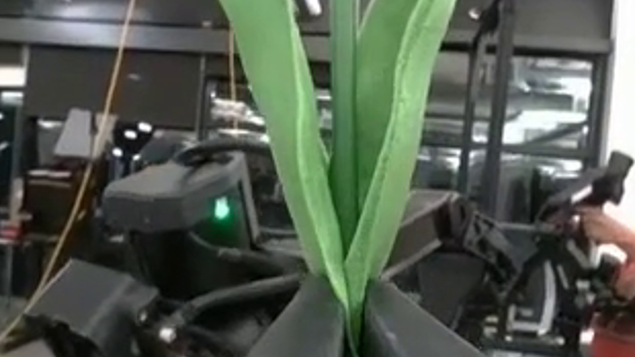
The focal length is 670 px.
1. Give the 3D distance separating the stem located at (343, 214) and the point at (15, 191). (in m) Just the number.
4.40
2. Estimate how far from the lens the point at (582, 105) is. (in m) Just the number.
5.08
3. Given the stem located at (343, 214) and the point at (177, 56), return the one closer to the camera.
stem located at (343, 214)
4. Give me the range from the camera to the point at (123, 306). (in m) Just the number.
0.27
